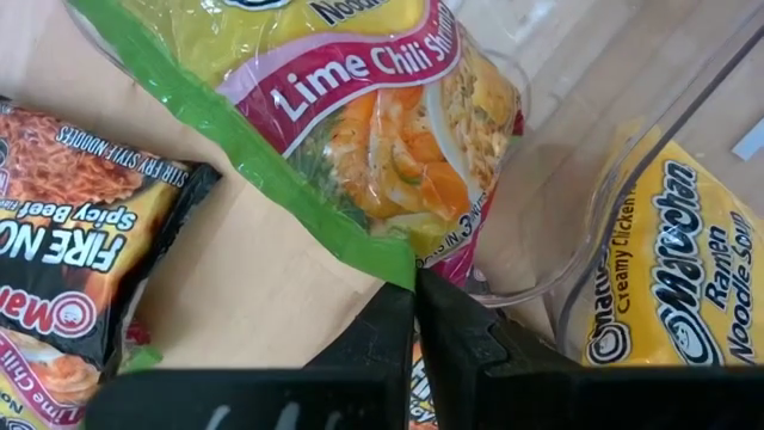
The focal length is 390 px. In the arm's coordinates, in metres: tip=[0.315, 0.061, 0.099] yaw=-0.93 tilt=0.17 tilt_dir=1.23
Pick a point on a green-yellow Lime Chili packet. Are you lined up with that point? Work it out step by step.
Green-yellow Lime Chili packet: at (357, 131)
Spot straight below the gripper: (423, 214)
Gap right in the image: about -0.017 m
Gap up in the image: about 0.043 m
Image right, in the arm's axes = (cos(yaw), sin(yaw)) = (cos(-0.93), sin(-0.93)) = (0.598, -0.802)
Image up, in the arm's axes = (-sin(yaw), cos(yaw)) = (0.802, 0.598)
Move = gap right * image right + gap up * image up = -0.017 * (0.598, -0.802) + 0.043 * (0.802, 0.598) = (0.024, 0.039) m
Target = tip + move = (0.315, 0.061) + (0.024, 0.039) = (0.339, 0.100) m
Distance to move = sqrt(0.024^2 + 0.039^2) = 0.046 m
Lined up (within 0.02 m)? 0.046 >= 0.02, so no
